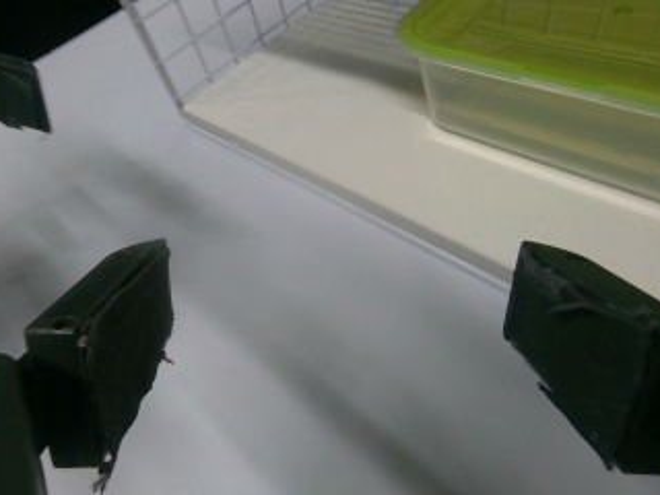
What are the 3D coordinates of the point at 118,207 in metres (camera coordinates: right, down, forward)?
(-0.127, -0.024, 0.259)

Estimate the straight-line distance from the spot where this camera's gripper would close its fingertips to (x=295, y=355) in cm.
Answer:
8.1

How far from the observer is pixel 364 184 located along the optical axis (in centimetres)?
21.7

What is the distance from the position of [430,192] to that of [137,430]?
0.524 ft

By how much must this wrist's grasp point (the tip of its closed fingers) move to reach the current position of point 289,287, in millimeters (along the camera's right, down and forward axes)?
(-18, 12, 92)

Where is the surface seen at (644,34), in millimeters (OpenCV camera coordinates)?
(157, -107, 237)

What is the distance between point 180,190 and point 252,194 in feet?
0.154

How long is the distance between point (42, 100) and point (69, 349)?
133mm

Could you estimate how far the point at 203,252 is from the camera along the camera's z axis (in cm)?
22.6

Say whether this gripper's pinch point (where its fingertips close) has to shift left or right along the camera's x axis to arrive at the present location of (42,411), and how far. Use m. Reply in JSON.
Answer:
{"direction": "left", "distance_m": 0.041}

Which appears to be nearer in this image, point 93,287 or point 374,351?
point 93,287

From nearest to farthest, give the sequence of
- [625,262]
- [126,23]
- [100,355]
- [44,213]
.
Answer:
[100,355] → [625,262] → [44,213] → [126,23]

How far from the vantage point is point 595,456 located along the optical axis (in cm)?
14.7

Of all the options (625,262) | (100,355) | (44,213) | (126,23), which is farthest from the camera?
(126,23)

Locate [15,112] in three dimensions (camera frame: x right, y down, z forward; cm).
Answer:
(-11.5, -5.0, 15.5)

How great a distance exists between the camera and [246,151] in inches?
10.36

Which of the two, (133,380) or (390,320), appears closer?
(133,380)

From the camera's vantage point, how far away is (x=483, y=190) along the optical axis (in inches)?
7.94

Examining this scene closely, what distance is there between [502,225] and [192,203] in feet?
0.528

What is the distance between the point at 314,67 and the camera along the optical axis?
286 millimetres

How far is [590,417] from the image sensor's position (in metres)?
0.074

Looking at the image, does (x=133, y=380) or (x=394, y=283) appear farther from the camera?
(x=394, y=283)

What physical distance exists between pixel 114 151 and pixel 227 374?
0.193 metres

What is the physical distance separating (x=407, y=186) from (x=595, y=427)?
0.490ft

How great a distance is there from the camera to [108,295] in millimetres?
68

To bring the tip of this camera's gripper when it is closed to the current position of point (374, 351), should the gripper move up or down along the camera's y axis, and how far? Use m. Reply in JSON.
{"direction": "down", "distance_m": 0.035}

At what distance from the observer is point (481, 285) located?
7.47 inches
